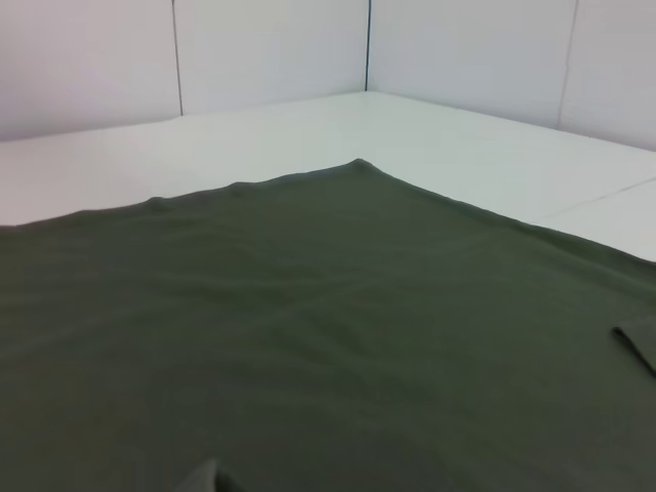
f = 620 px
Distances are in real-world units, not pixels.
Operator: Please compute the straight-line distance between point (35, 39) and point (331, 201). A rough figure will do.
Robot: 47 cm
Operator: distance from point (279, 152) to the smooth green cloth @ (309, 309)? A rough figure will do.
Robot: 41 cm
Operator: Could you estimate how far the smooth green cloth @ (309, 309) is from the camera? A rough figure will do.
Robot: 42 cm
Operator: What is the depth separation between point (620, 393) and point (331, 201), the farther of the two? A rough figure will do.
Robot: 28 cm
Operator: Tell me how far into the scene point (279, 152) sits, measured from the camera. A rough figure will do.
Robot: 79 cm
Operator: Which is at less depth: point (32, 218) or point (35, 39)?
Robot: Point (32, 218)
